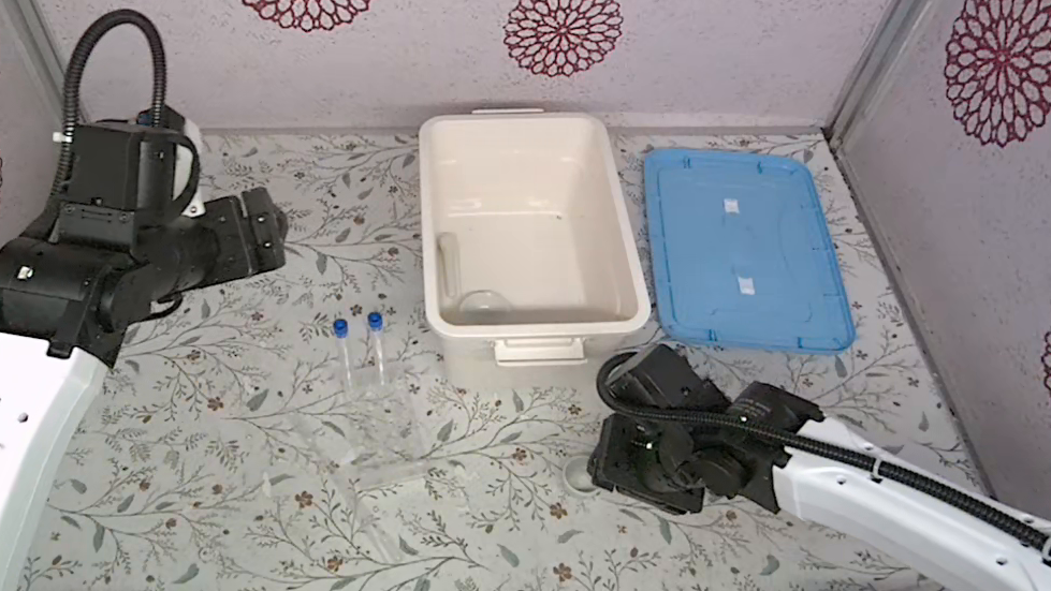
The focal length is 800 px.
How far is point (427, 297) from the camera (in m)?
0.847
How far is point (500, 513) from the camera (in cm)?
87.1
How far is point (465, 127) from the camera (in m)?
1.014
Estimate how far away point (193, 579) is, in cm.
83.0
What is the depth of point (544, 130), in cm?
101.9
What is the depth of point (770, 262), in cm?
107.9
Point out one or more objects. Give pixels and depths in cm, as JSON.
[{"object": "large white porcelain bowl", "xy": [483, 305], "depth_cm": 101.9}, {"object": "blue plastic lid", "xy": [745, 254], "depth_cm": 109.9}]
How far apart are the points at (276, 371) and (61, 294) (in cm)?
55.5
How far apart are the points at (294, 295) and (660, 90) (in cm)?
64.3
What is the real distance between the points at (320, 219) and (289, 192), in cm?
7.5
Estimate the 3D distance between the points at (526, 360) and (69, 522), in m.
0.524
